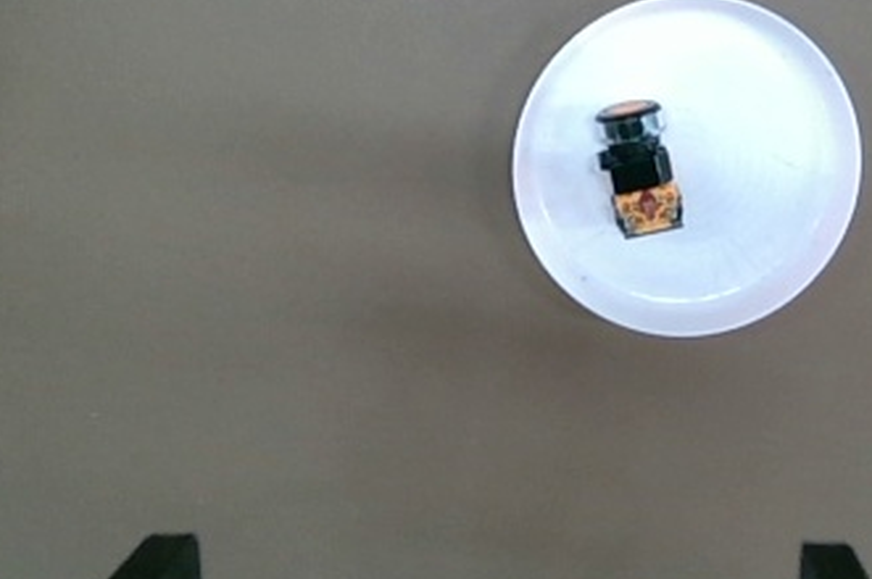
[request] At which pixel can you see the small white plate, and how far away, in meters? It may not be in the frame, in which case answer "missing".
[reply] column 767, row 180, 0.558 metres
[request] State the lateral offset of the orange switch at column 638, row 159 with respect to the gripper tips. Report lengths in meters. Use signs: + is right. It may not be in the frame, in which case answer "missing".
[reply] 0.045
